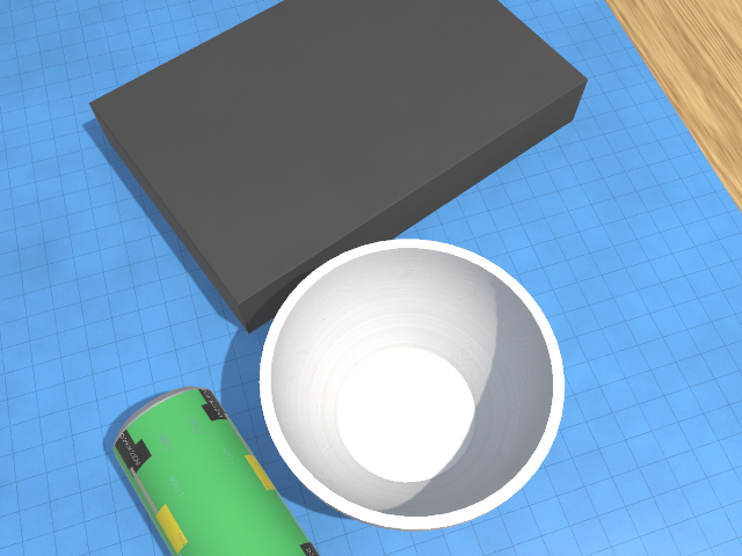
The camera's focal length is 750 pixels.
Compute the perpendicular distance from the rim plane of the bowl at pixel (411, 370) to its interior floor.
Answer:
6.3 cm
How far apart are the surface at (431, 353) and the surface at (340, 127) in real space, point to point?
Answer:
13.8 cm
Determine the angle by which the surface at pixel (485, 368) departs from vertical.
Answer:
35°
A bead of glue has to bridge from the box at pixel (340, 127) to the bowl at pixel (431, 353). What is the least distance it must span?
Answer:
2.4 cm
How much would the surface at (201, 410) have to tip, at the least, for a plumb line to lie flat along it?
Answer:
48°
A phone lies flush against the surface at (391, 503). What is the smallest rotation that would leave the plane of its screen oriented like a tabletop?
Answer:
59°
